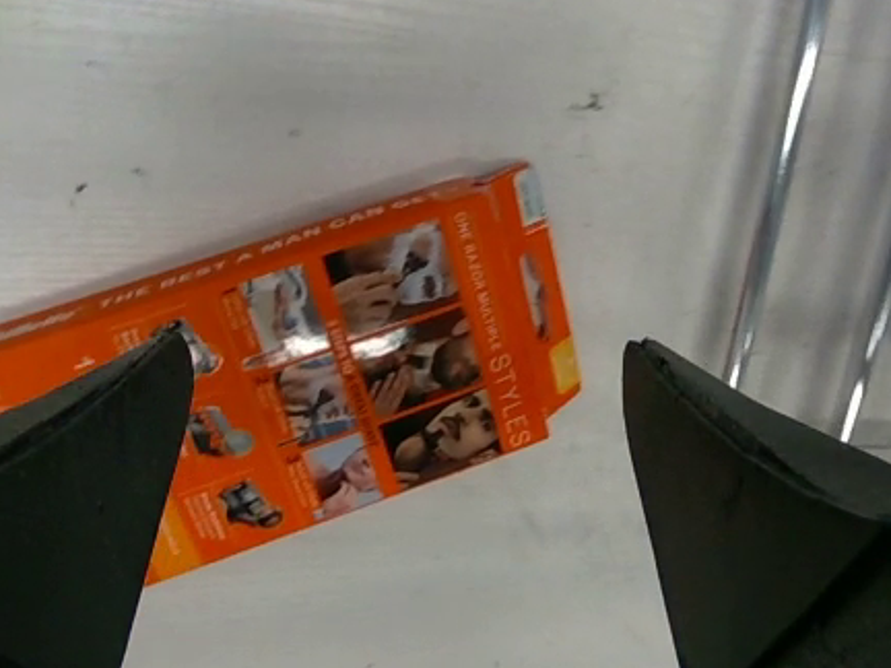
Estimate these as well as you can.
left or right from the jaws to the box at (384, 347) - Left.
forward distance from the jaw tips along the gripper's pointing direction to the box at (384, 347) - 7.0 cm.
